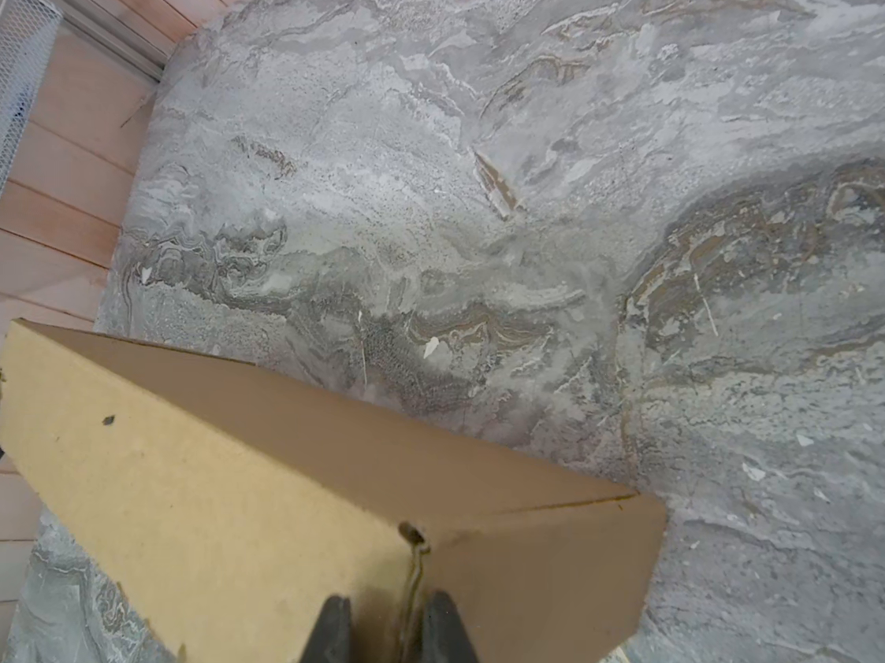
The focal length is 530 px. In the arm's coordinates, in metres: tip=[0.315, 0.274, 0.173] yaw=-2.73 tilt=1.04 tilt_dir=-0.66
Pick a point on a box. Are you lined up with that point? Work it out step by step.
Box: pixel (239, 514)
Where the gripper would land if lowered straight down: (379, 622)
Offset right in the picture ≈ -0.039 m
Offset up in the picture ≈ 0.019 m
Picture right, in the arm's axes = (cos(yaw), sin(yaw)) = (cos(-2.73), sin(-2.73)) = (-0.916, -0.400)
Picture up, in the arm's axes = (-sin(yaw), cos(yaw)) = (0.400, -0.916)
Move = offset right × picture right + offset up × picture up = -0.039 × (-0.916, -0.400) + 0.019 × (0.400, -0.916) = (0.043, -0.002) m
New position = tip + move = (0.315, 0.274) + (0.043, -0.002) = (0.358, 0.272) m
Distance to move = √(0.043² + (-0.002)²) = 0.043 m
Lined up (within 0.02 m)? 0.043 ≥ 0.02, so no
